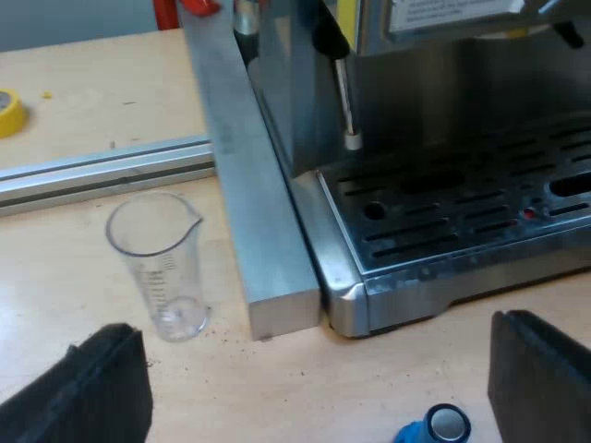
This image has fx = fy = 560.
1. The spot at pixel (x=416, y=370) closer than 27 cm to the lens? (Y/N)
N
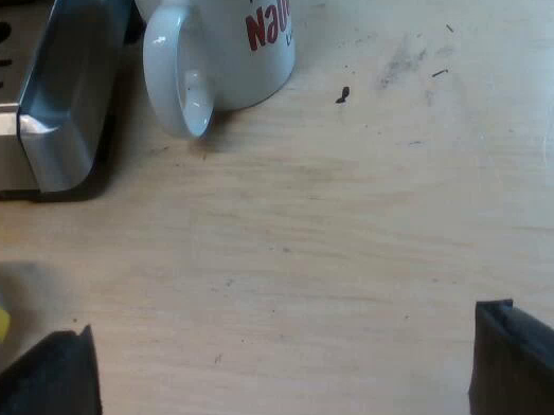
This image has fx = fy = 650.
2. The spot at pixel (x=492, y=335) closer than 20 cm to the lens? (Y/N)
Y
